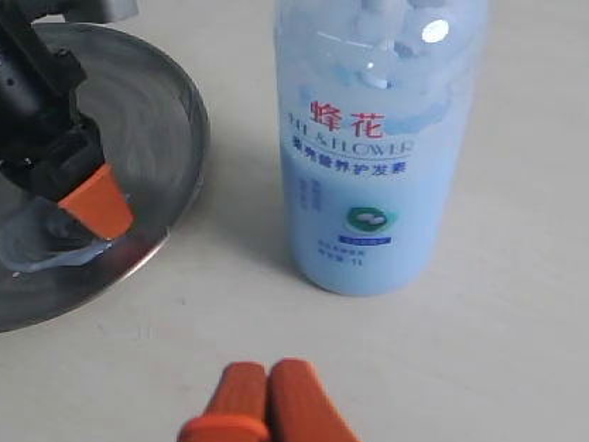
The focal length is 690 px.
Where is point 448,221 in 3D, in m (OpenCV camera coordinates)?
(0.094, 0.000, 0.434)

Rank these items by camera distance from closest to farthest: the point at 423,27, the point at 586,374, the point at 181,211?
the point at 423,27, the point at 586,374, the point at 181,211

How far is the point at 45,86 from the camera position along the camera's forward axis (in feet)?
1.109

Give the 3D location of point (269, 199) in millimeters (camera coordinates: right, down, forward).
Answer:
(-16, -14, 449)

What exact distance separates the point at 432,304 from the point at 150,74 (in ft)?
0.847

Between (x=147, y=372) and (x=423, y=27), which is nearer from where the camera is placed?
(x=423, y=27)

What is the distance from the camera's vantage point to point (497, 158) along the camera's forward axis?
1.509 ft

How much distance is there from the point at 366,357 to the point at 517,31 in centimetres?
28.7

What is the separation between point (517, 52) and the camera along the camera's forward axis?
20.29 inches

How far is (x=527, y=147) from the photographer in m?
0.465

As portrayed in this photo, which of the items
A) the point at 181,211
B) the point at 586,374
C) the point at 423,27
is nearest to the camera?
the point at 423,27

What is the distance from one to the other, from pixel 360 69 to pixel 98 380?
0.747 feet

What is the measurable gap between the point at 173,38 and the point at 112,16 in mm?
193

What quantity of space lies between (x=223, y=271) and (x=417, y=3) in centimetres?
21.0

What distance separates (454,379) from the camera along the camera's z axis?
1.234 ft

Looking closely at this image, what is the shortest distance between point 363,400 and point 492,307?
9.2 centimetres

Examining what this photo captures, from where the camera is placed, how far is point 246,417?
9.5cm

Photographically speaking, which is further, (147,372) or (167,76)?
(167,76)

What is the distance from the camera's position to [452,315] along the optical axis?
0.398 m

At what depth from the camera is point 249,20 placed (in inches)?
21.59

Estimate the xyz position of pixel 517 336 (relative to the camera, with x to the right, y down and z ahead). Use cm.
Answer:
(12.2, 6.3, 38.9)

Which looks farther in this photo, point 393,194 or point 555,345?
point 555,345

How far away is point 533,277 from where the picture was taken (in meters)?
0.410
